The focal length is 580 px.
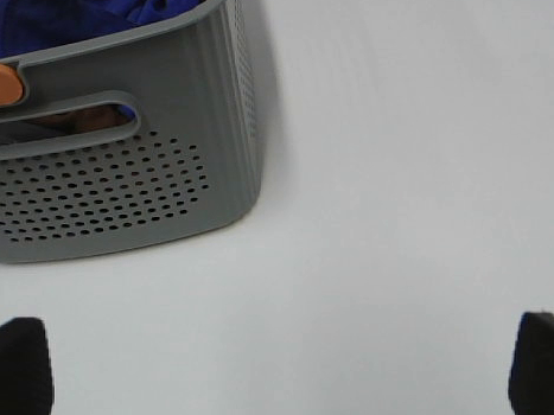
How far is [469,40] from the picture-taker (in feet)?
1.900

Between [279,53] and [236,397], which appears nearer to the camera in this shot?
[236,397]

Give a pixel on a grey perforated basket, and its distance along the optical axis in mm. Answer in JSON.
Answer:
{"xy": [107, 182], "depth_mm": 386}

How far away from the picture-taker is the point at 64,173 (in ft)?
1.243

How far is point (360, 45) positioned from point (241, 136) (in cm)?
24.7

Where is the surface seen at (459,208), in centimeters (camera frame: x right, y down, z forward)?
(14.1, 0.0, 45.0)

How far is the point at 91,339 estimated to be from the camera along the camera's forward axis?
1.354 feet

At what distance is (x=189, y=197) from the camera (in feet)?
1.364

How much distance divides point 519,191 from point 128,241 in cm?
30.2

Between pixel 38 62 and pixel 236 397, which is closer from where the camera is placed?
pixel 38 62

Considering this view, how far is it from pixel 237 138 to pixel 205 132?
0.098 feet

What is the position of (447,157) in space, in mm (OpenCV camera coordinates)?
(142, -42, 485)

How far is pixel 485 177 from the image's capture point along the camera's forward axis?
18.40 inches

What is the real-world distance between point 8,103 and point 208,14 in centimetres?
11.6

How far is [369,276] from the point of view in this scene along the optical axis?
420mm

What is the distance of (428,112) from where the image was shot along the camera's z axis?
52.1 centimetres

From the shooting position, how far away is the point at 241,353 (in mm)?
393

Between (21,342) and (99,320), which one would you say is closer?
(21,342)
